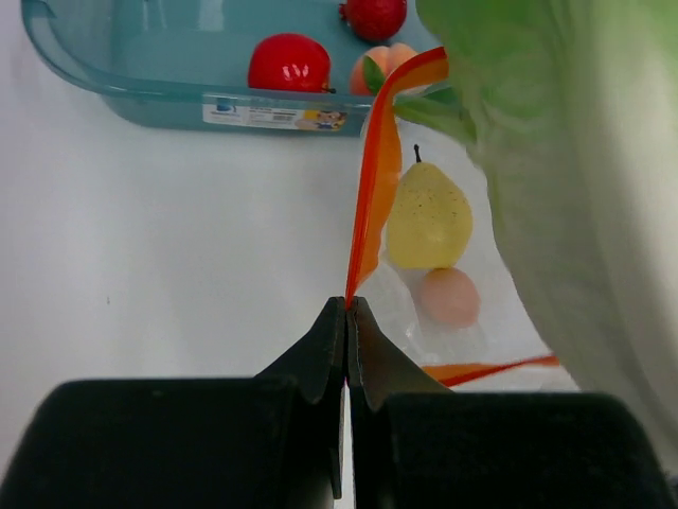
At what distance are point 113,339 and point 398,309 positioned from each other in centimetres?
23.0

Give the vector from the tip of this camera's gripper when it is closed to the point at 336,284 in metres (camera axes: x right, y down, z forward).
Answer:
(-0.008, 0.007, 0.219)

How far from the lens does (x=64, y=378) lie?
29.2 centimetres

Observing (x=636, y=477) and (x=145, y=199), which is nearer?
(x=636, y=477)

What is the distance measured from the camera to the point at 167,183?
0.36 metres

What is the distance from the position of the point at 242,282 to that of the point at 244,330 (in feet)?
0.13

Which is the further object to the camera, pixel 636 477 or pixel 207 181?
pixel 207 181

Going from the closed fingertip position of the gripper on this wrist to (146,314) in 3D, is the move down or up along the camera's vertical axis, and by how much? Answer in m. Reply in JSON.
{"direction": "down", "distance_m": 0.027}

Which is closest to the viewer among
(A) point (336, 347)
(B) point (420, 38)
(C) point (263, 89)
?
(A) point (336, 347)

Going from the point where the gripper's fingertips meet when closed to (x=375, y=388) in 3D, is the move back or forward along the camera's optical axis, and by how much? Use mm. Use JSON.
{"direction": "back", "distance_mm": 75}

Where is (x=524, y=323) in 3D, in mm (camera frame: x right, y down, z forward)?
(174, 66, 397)

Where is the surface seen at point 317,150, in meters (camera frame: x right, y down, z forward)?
(-0.027, -0.104, 0.411)

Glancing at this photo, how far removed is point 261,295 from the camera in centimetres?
34.8

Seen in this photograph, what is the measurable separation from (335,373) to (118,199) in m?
0.33

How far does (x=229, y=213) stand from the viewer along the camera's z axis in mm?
366

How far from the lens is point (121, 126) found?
0.37 metres

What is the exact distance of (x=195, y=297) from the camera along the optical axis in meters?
0.33

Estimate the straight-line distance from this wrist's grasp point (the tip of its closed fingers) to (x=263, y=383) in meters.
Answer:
0.11

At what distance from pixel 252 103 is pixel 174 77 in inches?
4.91

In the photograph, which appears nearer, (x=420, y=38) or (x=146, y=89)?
(x=146, y=89)

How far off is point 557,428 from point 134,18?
1.670 ft

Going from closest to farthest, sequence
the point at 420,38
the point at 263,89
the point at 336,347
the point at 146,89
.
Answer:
the point at 336,347
the point at 146,89
the point at 263,89
the point at 420,38

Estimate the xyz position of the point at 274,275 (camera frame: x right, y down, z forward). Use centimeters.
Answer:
(-6.0, 1.7, 35.7)

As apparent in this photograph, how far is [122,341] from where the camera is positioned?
1.015 feet

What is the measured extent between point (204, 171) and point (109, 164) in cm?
7.9

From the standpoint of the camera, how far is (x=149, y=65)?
1.308 ft

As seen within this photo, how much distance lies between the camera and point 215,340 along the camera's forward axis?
12.87 inches
